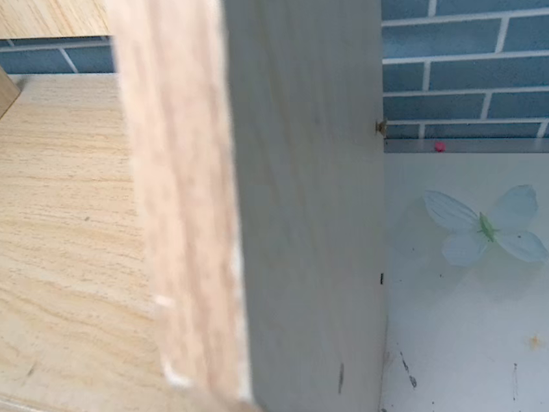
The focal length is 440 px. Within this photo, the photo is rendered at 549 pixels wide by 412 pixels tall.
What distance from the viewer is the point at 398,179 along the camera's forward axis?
18.68 inches

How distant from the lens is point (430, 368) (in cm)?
36.7

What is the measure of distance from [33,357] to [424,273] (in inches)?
13.39

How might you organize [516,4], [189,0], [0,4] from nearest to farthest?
[189,0]
[0,4]
[516,4]

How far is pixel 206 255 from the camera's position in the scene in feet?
0.174

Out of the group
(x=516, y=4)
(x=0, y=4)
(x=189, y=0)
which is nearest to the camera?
(x=189, y=0)

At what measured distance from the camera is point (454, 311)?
388 millimetres

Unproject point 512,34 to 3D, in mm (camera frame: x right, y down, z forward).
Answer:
(219, -148, 399)

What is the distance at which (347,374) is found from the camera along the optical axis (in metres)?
0.137

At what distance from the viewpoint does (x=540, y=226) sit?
417mm

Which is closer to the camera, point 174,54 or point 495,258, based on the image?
point 174,54

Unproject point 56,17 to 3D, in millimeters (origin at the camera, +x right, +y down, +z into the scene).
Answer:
(-102, -82, 201)

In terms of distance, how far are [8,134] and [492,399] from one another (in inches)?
14.82

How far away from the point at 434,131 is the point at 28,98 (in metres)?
0.419

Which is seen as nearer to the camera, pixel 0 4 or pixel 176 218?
pixel 176 218

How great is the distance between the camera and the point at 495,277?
39.8 centimetres

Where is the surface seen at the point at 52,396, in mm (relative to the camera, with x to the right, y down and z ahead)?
(-76, 60, 151)

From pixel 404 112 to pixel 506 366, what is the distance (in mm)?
258

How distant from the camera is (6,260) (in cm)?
18.6

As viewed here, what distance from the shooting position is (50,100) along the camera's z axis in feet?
0.776

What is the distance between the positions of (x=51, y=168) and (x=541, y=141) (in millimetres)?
478

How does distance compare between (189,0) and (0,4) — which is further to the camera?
(0,4)

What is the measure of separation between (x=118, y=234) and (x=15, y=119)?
107 mm
